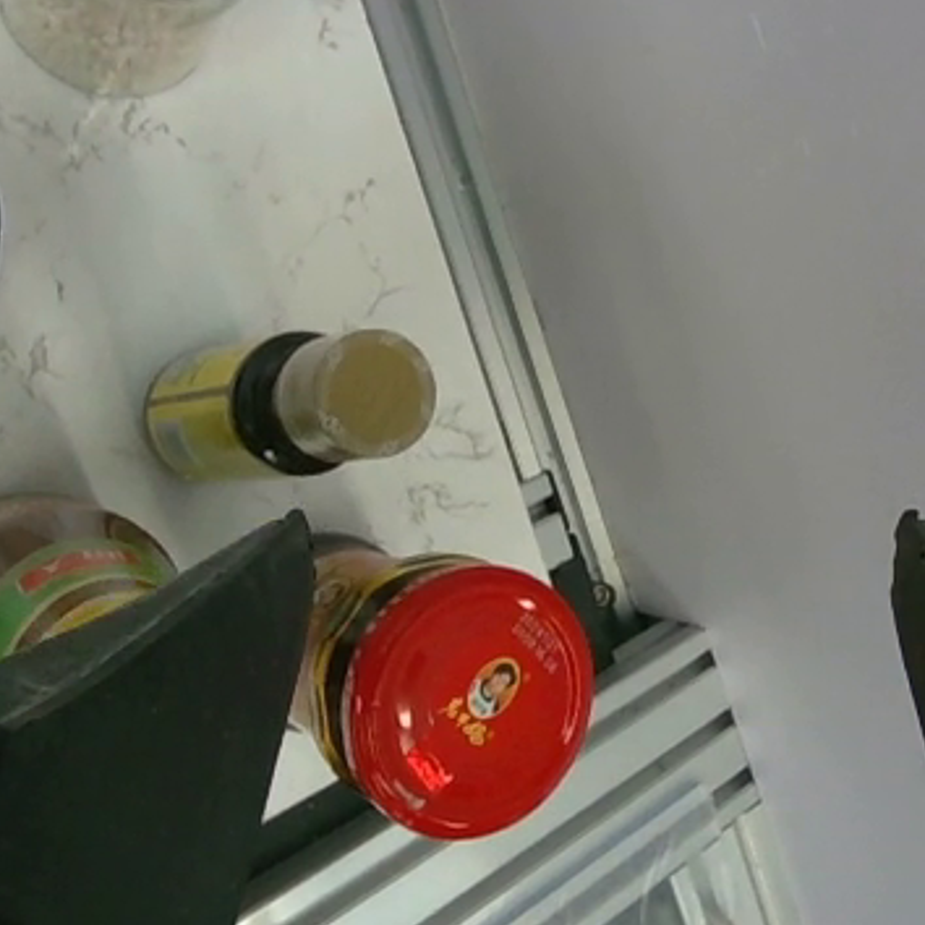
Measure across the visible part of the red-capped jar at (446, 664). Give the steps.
Physical span: about 6.3 cm
Edge pixels: (418, 828), (465, 558)
Span in the image = sqrt((465 - 418)^2 + (828 - 558)^2) = 274 px
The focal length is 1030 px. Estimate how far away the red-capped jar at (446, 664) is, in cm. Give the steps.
Depth = focal length * physical span / span in the image = 1030 * 6.3 / 274 = 23.7 cm
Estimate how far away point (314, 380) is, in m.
0.214
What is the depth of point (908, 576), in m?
0.139
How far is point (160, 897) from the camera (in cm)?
9.7
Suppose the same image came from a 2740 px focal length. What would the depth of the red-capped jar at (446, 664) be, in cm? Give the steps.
Depth = focal length * physical span / span in the image = 2740 * 6.3 / 274 = 63.0 cm
